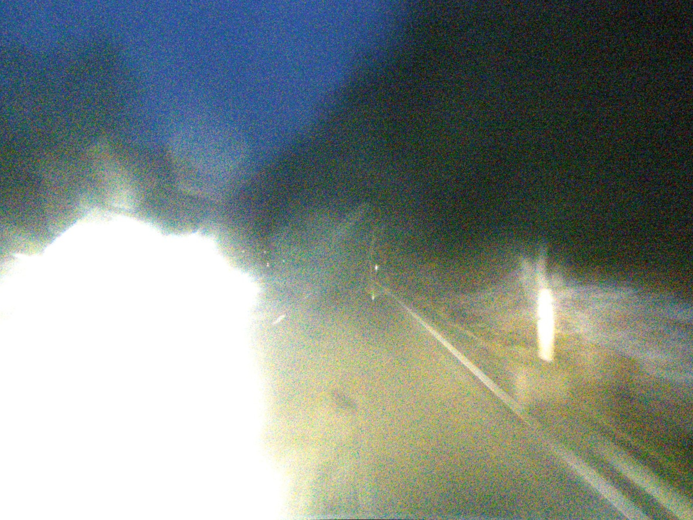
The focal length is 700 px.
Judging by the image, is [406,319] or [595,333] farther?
[406,319]

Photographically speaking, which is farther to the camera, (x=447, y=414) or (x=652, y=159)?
(x=652, y=159)

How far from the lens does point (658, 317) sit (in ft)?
39.1

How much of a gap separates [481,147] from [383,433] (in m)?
27.3

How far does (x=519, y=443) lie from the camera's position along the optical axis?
608cm

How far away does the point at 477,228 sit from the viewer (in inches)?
1614

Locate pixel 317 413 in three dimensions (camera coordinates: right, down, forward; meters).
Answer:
(-0.30, 1.49, 7.14)

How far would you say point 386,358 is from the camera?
11.0 m

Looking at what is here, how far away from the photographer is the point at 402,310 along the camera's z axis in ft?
68.1

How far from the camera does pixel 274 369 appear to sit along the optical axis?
9.89 m

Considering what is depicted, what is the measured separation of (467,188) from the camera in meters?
40.2

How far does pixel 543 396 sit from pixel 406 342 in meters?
5.64

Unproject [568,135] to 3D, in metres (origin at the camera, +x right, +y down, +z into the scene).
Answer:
(7.11, -3.79, 22.26)

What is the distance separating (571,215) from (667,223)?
18.0 ft

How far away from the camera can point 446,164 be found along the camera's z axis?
129 ft

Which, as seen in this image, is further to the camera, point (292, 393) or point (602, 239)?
point (602, 239)

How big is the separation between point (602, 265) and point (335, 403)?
12557 millimetres

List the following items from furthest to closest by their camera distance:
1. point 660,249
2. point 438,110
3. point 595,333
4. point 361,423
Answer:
point 438,110
point 660,249
point 595,333
point 361,423

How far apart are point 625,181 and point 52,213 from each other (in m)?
44.9

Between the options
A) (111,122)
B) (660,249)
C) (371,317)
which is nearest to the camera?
(660,249)

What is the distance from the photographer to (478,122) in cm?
2946

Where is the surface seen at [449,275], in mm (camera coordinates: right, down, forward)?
(6676, 983, 45098)

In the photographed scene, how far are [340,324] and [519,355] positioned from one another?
6.61m
